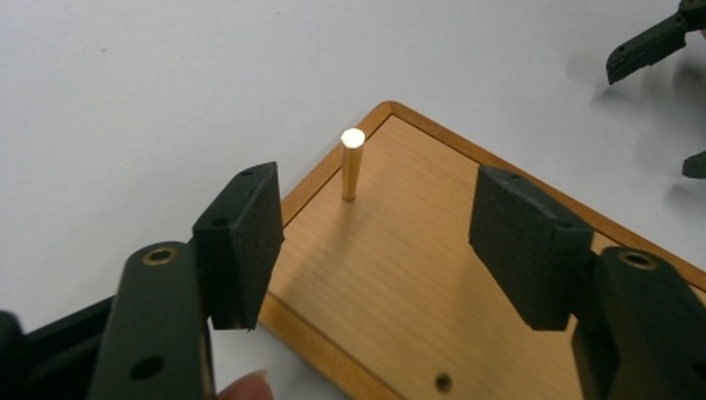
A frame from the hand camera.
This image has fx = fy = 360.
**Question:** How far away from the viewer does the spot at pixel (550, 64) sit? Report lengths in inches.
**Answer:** 9.7 in from the camera.

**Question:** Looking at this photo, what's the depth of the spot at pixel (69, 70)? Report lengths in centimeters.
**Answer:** About 20.6 cm.

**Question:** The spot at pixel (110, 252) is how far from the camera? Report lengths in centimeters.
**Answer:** Roughly 15.3 cm.

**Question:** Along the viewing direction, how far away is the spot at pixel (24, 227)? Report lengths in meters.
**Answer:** About 0.155 m from the camera.

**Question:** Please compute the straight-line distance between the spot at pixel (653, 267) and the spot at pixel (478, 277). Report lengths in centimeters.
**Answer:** Estimated: 9.2 cm.

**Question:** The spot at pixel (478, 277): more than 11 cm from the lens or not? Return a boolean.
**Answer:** True

